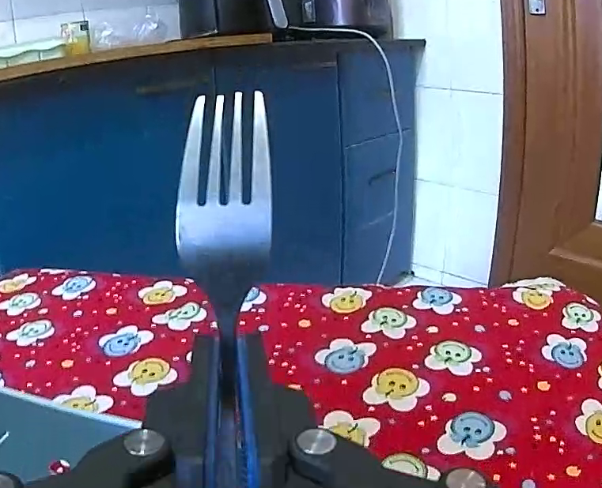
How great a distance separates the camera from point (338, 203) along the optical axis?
124.5 cm

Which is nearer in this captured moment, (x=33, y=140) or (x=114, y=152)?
(x=33, y=140)

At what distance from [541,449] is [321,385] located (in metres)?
0.142

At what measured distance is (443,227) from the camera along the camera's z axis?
153.4 centimetres

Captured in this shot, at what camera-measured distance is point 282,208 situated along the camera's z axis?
1088mm

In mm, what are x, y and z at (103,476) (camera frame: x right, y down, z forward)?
(-30, 38, 67)

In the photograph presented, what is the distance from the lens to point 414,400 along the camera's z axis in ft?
0.906

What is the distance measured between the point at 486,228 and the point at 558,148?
1.150 feet

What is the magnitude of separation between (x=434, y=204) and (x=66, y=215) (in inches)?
45.47

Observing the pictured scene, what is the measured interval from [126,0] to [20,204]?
80.6 centimetres

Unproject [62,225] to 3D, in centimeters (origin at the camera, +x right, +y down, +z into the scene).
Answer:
(-37.2, -2.8, 69.8)

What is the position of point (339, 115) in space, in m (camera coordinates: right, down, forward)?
(0.100, -0.312, 1.159)

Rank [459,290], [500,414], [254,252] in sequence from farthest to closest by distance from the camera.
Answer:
1. [459,290]
2. [500,414]
3. [254,252]

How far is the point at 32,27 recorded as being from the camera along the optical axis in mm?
980

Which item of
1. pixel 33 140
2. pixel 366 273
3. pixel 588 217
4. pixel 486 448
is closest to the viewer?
pixel 486 448

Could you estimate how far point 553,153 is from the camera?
3.972 feet

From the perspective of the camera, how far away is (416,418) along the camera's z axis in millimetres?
262

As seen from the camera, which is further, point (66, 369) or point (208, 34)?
point (208, 34)

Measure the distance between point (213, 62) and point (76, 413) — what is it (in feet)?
2.657

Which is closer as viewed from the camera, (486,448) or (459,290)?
(486,448)

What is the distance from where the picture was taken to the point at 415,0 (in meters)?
1.311

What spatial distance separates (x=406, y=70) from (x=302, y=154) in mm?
510

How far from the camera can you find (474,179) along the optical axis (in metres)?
1.409
